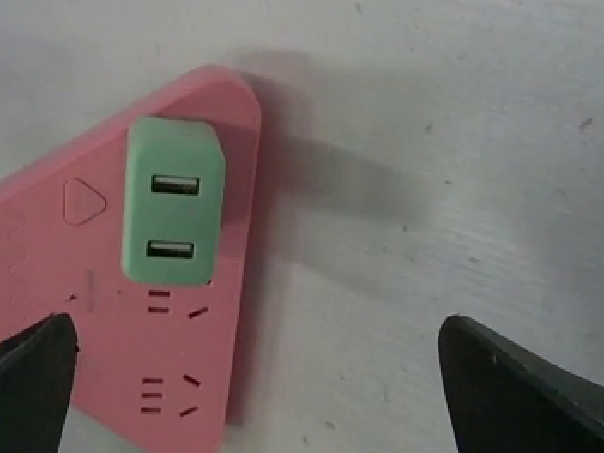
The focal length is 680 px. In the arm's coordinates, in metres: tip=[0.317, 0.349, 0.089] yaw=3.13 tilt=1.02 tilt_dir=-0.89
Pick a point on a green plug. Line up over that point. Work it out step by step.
Green plug: pixel (174, 155)
Spot straight below the gripper: (443, 283)
Error right in the picture ≈ -0.039 m
Error up in the picture ≈ 0.039 m
Picture right, in the arm's axes = (cos(yaw), sin(yaw)) = (cos(3.13), sin(3.13)) = (-1.000, 0.012)
Picture up, in the arm's axes = (-sin(yaw), cos(yaw)) = (-0.012, -1.000)
Move = error right × picture right + error up × picture up = -0.039 × (-1.000, 0.012) + 0.039 × (-0.012, -1.000) = (0.039, -0.039) m
Goal = tip + move = (0.317, 0.349) + (0.039, -0.039) = (0.356, 0.310) m
Length of the move = √(0.039² + (-0.039)²) = 0.055 m
Lined up before moving (within 0.02 m)? 0.055 ≥ 0.02, so no
